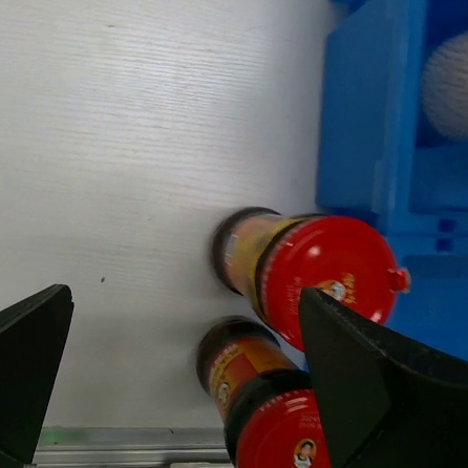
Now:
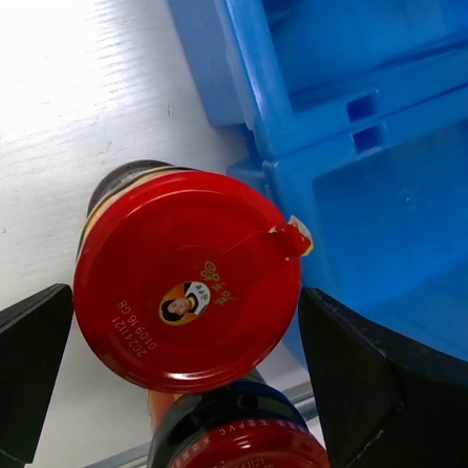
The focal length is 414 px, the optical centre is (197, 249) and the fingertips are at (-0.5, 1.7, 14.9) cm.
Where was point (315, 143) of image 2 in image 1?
[414, 234]
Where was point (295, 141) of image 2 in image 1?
[403, 228]
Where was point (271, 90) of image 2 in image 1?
[402, 194]
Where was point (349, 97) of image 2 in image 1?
[441, 216]
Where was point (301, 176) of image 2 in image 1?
[400, 251]
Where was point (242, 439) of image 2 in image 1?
[302, 401]
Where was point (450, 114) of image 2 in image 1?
out of view
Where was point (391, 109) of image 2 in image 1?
[462, 233]
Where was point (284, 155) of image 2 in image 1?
[394, 234]
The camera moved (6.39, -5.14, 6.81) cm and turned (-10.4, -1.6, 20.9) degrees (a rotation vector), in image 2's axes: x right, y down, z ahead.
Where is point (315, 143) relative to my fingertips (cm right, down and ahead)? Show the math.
Same point in image 1: (414, 234)
Lens distortion: small
With the camera's turn undone = (414, 234) rotated by (10.4, 1.6, -20.9) degrees = (403, 74)
Parallax in x = 403 - 315 = 88 px
Pixels from centre = 403 - 197 = 206 px
Depth = (focal length * move right - pixels from centre * move ahead) / parallax = (414 * 6.39 - 206 * 6.81) / 88 = (2645.46 - 1402.86) / 88 = 1242.6 / 88 = 14.1 cm
Right of the camera = (x - centre x) * depth / focal length = (315 - 197) * 14.1 / 414 = 4.0 cm
Down from the camera = (y - centre y) * depth / focal length = (143 - 249) * 14.1 / 414 = -3.6 cm
Offset = (right, down, depth) - fingertips = (4.0, -3.6, 14.1) - (-0.5, 1.7, 14.9) = (4.5, -5.3, -0.8) cm
Between the fingers? no
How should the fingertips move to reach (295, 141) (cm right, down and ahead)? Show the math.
Same point in image 1: (403, 228)
Lens distortion: small
With the camera's turn undone = (403, 228) rotated by (10.4, 1.6, -20.9) degrees = (390, 72)
Parallax in x = 390 - 295 = 95 px
Pixels from centre = 390 - 197 = 193 px
Depth = (focal length * move right - pixels from centre * move ahead) / parallax = (414 * 6.39 - 193 * 6.81) / 95 = (2645.46 - 1314.33) / 95 = 1331.13 / 95 = 14.0 cm
Right of the camera = (x - centre x) * depth / focal length = (295 - 197) * 14.0 / 414 = 3.3 cm
Down from the camera = (y - centre y) * depth / focal length = (141 - 249) * 14.0 / 414 = -3.7 cm
Offset = (right, down, depth) - fingertips = (3.3, -3.7, 14.0) - (-0.5, 1.7, 14.9) = (3.8, -5.4, -0.9) cm
Between the fingers? no
